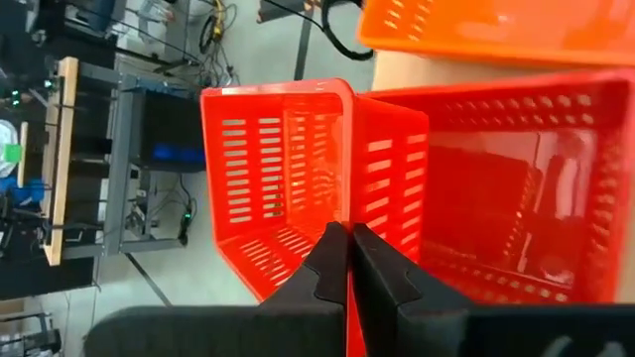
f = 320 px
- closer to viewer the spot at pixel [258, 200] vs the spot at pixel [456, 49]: The spot at pixel [456, 49].
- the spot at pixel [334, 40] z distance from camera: 1.16 m.
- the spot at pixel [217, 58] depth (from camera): 2.23 m.
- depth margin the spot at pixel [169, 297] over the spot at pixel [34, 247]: 0.51 m.
